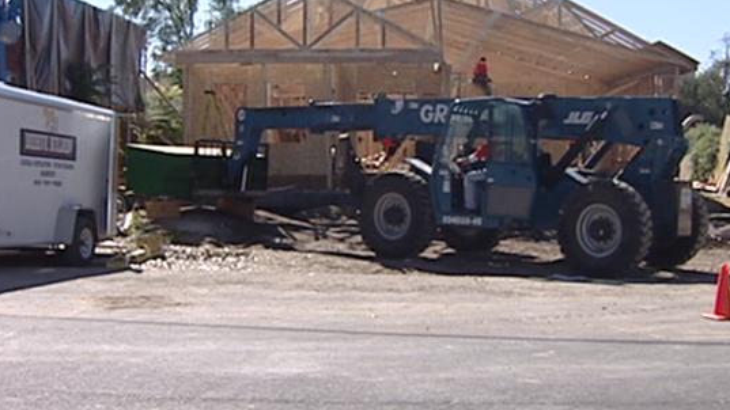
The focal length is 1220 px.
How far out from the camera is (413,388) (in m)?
8.83

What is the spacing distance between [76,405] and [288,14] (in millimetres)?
21762

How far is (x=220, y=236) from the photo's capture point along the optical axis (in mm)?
22491

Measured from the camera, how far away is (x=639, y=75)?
37439mm

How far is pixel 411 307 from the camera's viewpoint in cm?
1418

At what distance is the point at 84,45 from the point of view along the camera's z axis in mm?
35773

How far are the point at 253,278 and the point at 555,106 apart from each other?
585cm

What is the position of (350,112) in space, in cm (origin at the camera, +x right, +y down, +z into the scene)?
(-26, -166, 2186)

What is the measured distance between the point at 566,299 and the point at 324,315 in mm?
3629

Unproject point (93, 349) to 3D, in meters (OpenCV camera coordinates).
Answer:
(-2.29, 1.22, 10.48)

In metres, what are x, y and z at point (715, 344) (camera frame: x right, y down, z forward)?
(3.22, 1.28, 11.04)

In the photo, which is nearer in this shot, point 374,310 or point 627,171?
point 374,310

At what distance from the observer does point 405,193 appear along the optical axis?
20.4 metres

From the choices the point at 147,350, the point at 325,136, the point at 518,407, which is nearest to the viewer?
the point at 518,407

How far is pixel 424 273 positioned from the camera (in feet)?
62.2

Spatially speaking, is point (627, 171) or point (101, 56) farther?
point (101, 56)

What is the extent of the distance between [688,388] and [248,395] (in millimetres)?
3209

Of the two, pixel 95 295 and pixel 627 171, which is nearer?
pixel 95 295

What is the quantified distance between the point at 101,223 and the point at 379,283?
546 cm

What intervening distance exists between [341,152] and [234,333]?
427 inches

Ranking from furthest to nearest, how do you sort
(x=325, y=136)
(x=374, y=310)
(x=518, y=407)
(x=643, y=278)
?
(x=325, y=136), (x=643, y=278), (x=374, y=310), (x=518, y=407)

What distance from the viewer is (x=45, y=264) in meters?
19.3

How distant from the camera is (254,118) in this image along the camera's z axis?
2317cm
